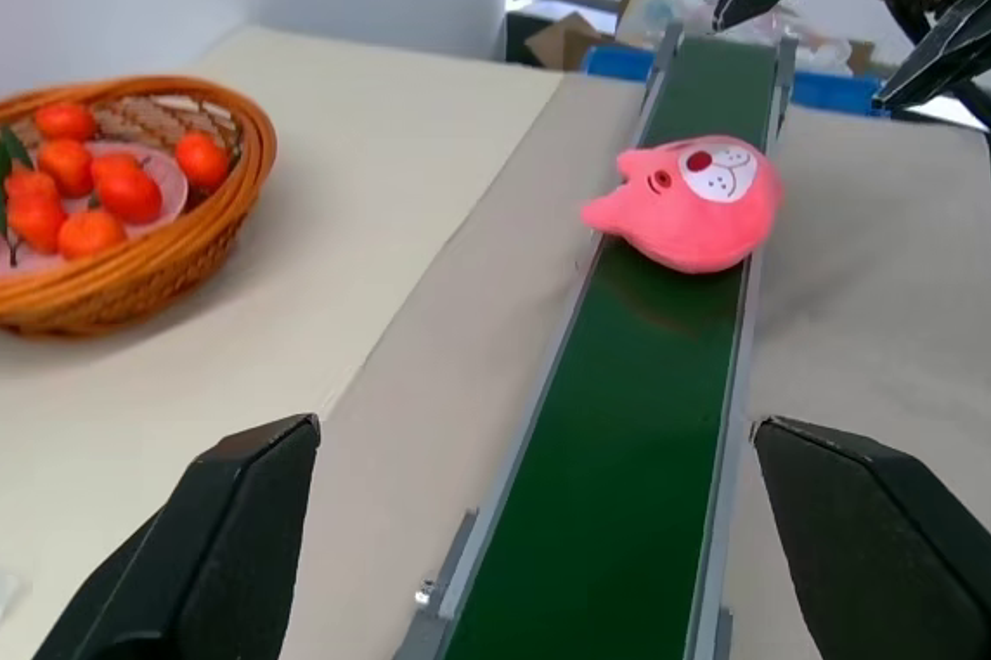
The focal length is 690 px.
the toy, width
9 centimeters

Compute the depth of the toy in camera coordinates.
36 centimeters

